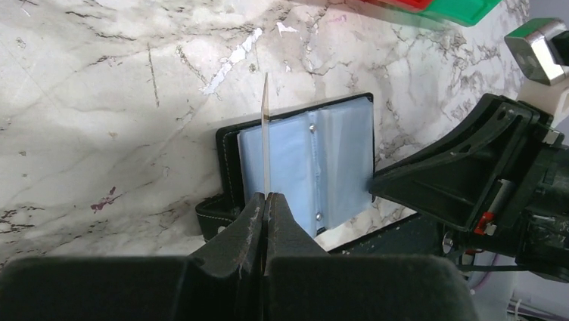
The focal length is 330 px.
> What depth would a depth sensor at the camera report for the surface at <29, 72>?
~5.4 inches
> For this image, determine the depth of the surface at <233, 95>.
~8.0 inches
> Quick sanity check: the surface at <349, 142> more than 6 inches out from the camera? Yes or no?
yes
